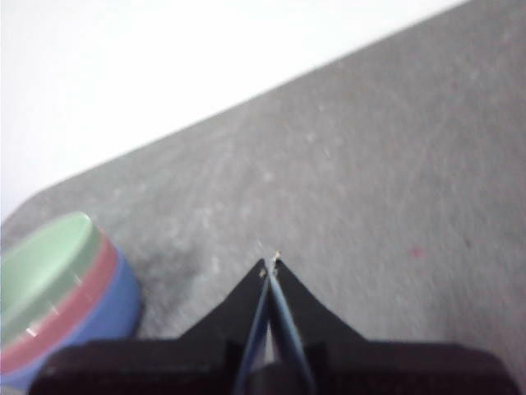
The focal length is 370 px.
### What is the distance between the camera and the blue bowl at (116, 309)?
I'd say 32.5 cm.

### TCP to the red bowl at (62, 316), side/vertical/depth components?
It needs 16.0 cm left, 11.8 cm down and 12.0 cm forward.

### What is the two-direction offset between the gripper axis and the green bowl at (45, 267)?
Aligning the claw with the green bowl at (45, 267) in the gripper frame takes 24.0 cm left and 14.3 cm down.

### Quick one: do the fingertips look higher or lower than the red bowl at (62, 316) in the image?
The fingertips are higher in the image.

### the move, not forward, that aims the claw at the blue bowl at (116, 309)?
Move 13.3 cm left and 13.7 cm down.

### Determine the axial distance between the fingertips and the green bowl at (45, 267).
Something like 23.1 cm.

